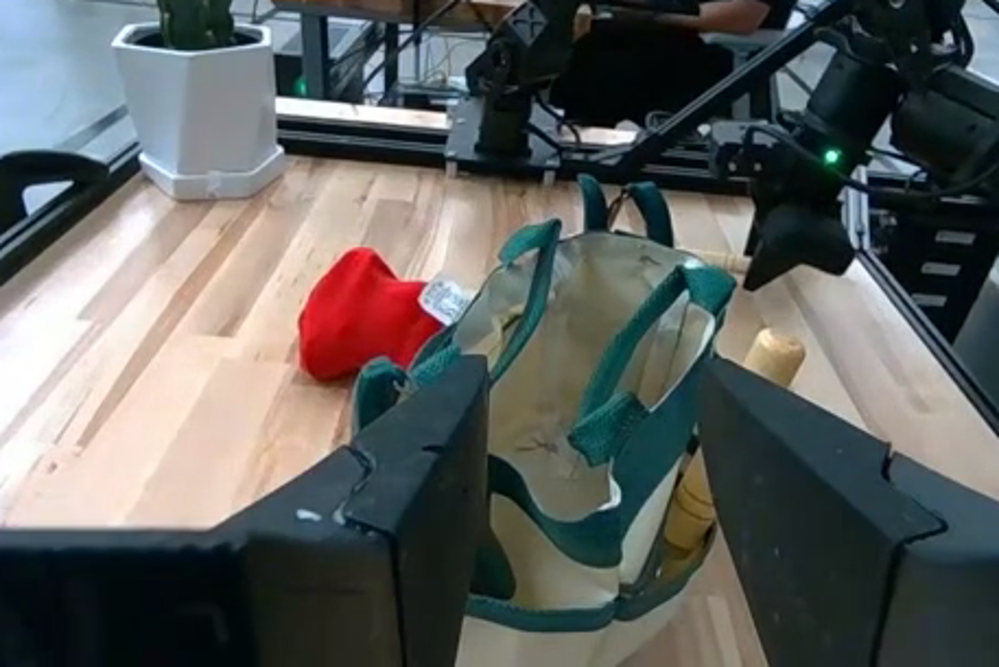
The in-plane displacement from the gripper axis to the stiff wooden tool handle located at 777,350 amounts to 6.9 cm to the right and 4.5 cm down.
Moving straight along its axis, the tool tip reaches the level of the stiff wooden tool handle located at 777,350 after 11.2 cm.
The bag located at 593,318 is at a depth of 32.5 cm.
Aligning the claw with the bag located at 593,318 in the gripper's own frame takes 1.7 cm to the right and 7.2 cm down.
